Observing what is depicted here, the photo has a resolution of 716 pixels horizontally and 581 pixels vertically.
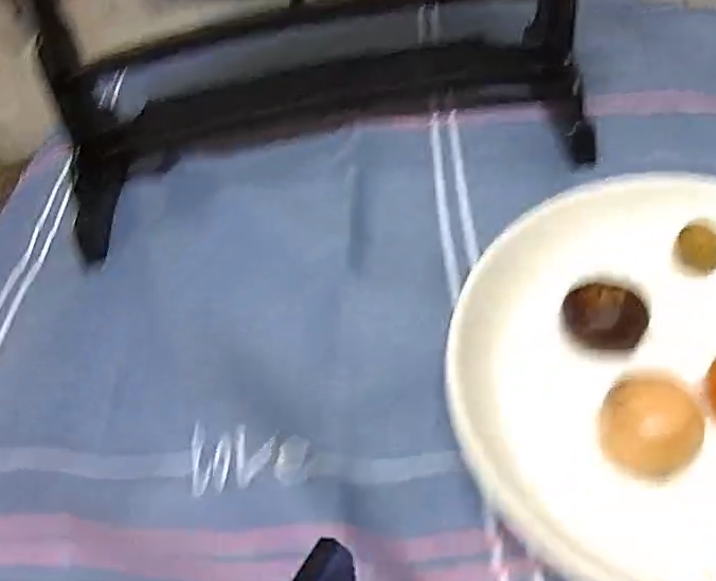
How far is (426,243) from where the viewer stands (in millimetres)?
367

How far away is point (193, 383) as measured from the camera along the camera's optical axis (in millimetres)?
321

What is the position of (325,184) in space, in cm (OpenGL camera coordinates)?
(-2.2, 6.8, -42.0)

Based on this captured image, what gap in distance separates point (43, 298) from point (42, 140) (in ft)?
3.179

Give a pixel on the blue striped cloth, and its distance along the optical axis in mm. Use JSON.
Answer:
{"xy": [163, 395], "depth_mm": 321}

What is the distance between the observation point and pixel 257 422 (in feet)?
0.966

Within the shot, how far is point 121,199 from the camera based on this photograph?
46.5 centimetres

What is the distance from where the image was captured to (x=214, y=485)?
27.7 cm

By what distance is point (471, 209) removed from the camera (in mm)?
387

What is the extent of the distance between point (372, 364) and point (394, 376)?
1.3cm

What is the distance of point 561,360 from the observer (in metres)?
0.284

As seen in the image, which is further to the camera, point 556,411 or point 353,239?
point 353,239

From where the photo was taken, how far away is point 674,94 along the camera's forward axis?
0.432 m

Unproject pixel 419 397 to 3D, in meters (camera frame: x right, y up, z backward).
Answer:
(0.028, -0.049, -0.294)

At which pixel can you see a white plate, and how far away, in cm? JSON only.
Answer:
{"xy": [704, 554], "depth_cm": 20.9}

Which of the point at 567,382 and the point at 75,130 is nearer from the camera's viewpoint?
the point at 567,382

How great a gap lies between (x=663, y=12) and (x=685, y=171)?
0.252 meters

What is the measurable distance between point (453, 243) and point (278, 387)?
129mm

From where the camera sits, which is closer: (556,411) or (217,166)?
(556,411)

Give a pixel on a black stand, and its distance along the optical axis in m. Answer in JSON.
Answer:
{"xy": [322, 77], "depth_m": 0.436}
